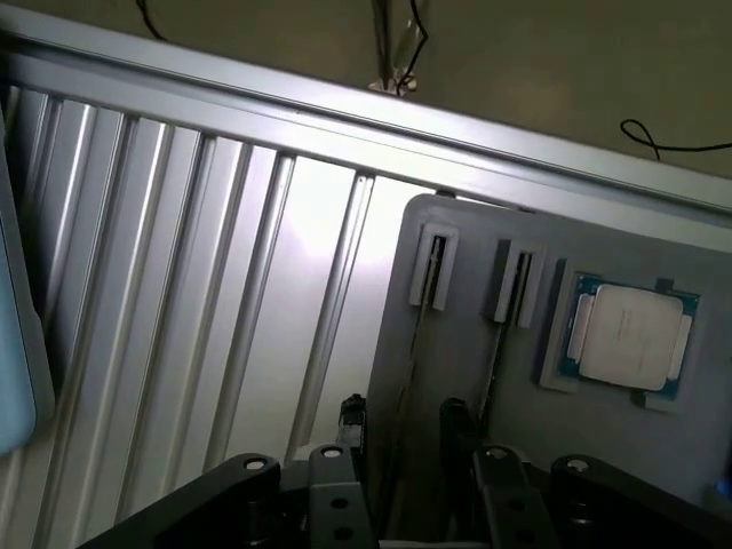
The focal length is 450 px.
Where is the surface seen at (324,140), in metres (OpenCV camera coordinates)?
(-0.019, -0.066, 0.213)

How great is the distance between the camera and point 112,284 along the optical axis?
0.732 feet

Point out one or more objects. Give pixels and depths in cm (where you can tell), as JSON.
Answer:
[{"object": "ram", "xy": [413, 342], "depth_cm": 18.9}, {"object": "grey holder", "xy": [618, 456]}]

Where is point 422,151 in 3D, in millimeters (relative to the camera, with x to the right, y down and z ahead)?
(28, -62, 216)

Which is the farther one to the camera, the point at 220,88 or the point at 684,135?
the point at 684,135

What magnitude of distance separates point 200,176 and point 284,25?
963 mm

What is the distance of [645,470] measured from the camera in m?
0.206

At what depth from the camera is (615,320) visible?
19.0 cm

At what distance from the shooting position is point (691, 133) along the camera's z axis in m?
1.015

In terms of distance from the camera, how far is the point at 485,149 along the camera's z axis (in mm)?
210

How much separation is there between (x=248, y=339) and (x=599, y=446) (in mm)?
174

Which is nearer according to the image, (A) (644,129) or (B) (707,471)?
(B) (707,471)

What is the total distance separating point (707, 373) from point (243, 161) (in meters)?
0.237

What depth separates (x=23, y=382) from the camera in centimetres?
19.2

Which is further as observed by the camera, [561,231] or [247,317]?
[247,317]

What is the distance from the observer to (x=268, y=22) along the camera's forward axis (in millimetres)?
1020

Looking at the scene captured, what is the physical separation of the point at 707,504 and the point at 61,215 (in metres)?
0.335

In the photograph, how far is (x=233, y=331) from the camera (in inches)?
8.72
